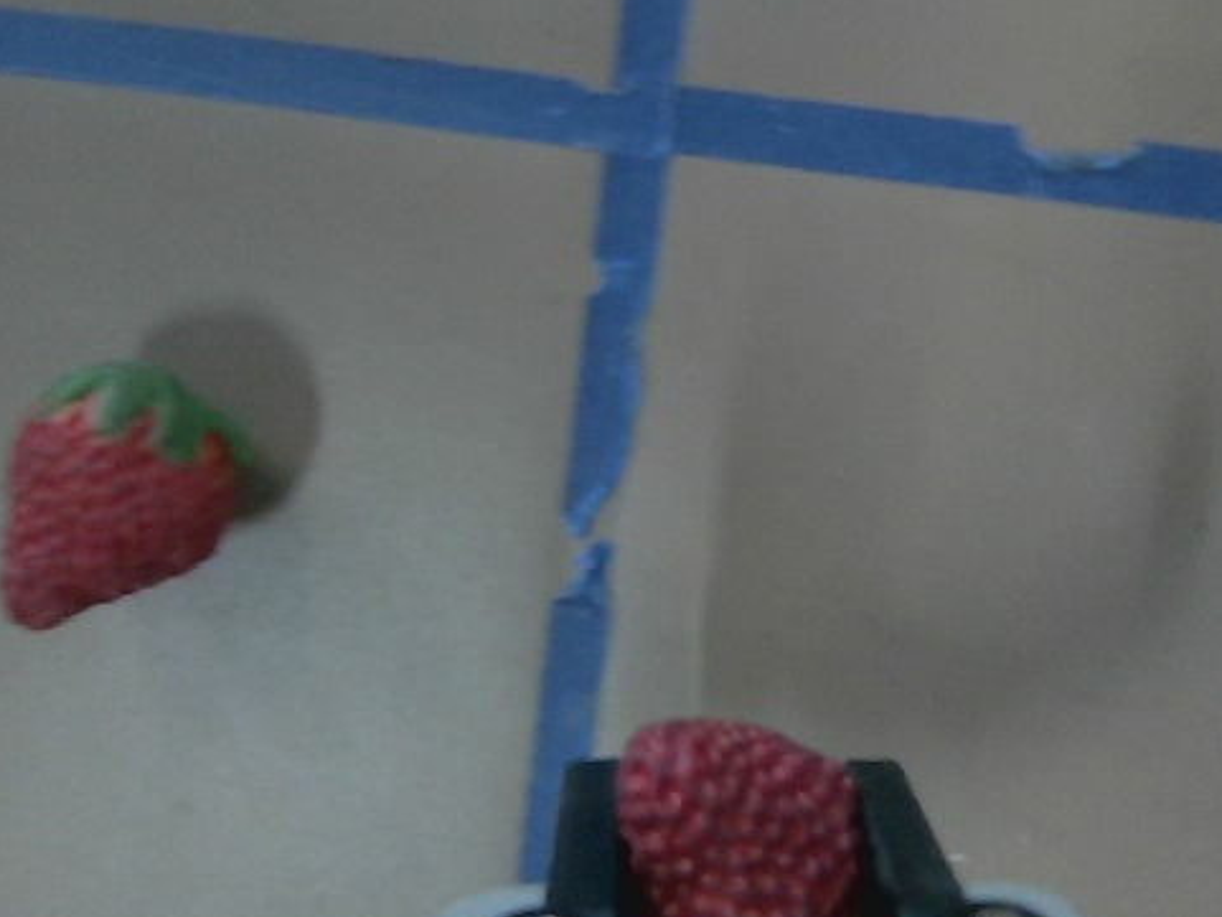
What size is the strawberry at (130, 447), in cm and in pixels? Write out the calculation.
Physical size ~ 3.2 cm
Edge pixels: (117, 595), (138, 365)
Size in pixels = sqrt((138 - 117)**2 + (595 - 365)**2) = 231 px
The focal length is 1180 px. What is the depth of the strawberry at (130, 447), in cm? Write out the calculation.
Distance from the camera = focal length * physical size / size in pixels = 1180 * 3.2 / 231 = 16.3 cm
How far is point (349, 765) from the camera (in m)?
0.19
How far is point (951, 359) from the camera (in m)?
0.17
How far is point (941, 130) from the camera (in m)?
0.17
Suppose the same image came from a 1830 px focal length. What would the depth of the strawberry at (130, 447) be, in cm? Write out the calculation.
Distance from the camera = focal length * physical size / size in pixels = 1830 * 3.2 / 231 = 25.4 cm
